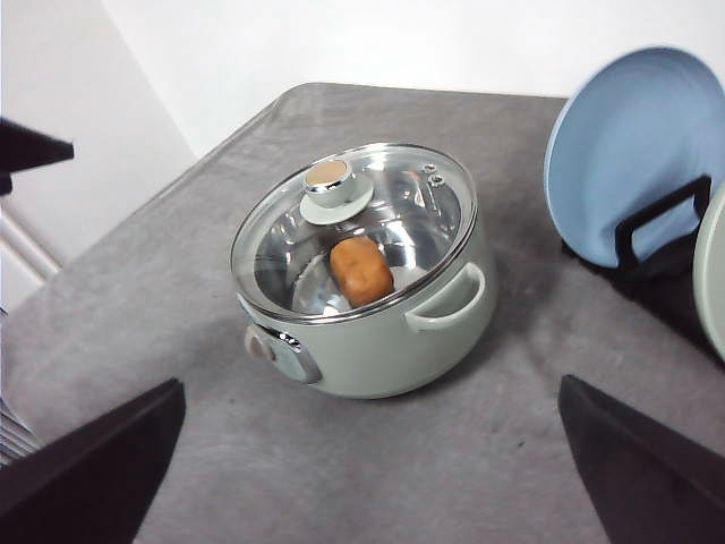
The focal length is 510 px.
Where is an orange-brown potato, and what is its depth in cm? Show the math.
Position in the image: (360, 271)
Endpoints: (338, 281), (383, 258)
Span in pixels = sqrt((383 - 338)^2 + (281 - 258)^2) = 51 px
True span: about 5.0 cm
Depth = focal length * true span / span in pixels = 510 * 5.0 / 51 = 50.0 cm
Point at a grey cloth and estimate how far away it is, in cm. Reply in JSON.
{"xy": [461, 459], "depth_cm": 42.6}
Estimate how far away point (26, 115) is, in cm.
128.5
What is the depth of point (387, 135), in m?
0.834
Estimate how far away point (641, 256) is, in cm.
49.3
